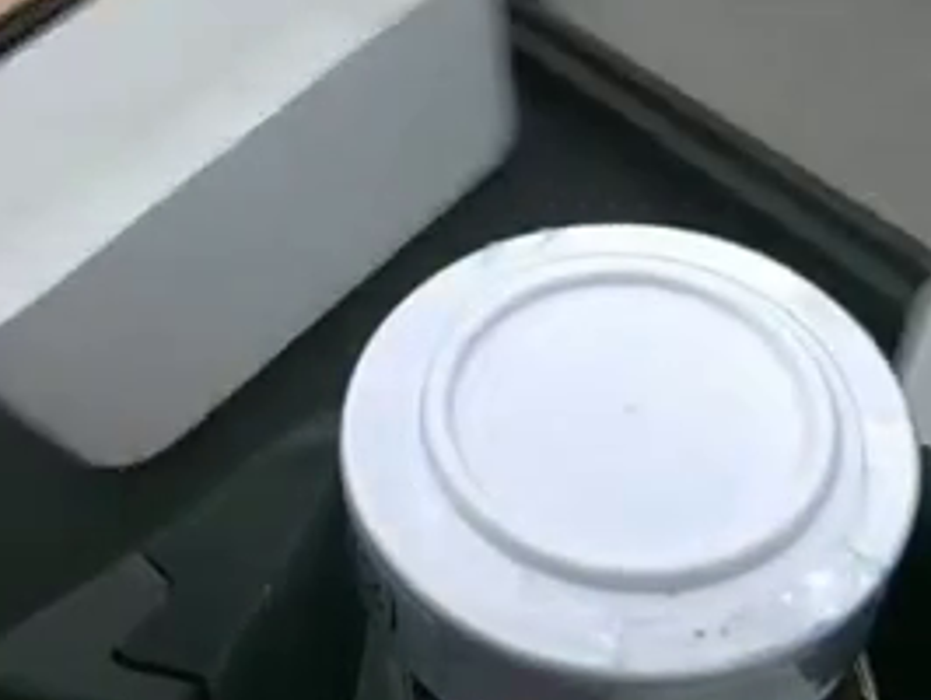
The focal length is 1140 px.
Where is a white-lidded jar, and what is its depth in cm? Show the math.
Location: (631, 439)
Endpoints: (348, 497), (915, 497)
Apparent size = 915 - 348 = 567 px
Physical size ≈ 4.2 cm
Depth = focal length · physical size / apparent size = 1140 · 4.2 / 567 = 8.4 cm
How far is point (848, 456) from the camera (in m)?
0.087
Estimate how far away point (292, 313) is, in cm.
34.4
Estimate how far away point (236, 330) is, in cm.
33.1
